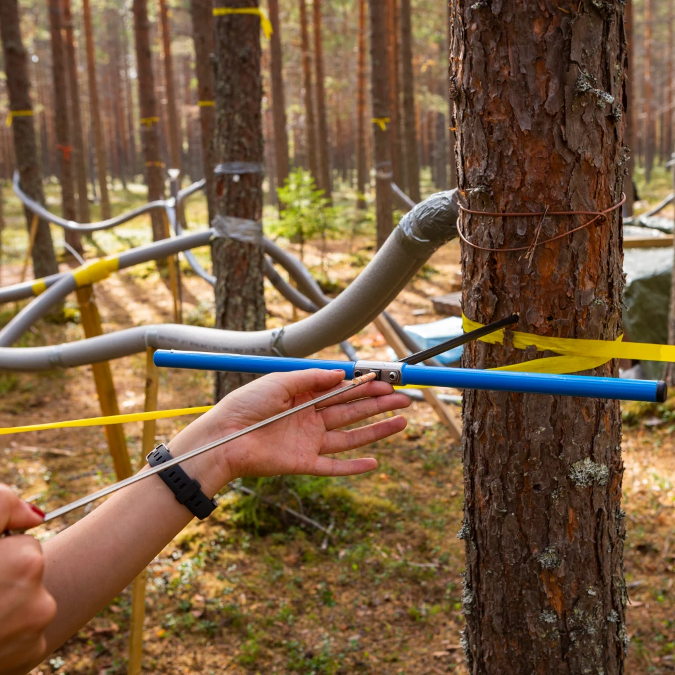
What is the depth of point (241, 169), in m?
4.254
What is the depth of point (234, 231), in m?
4.254
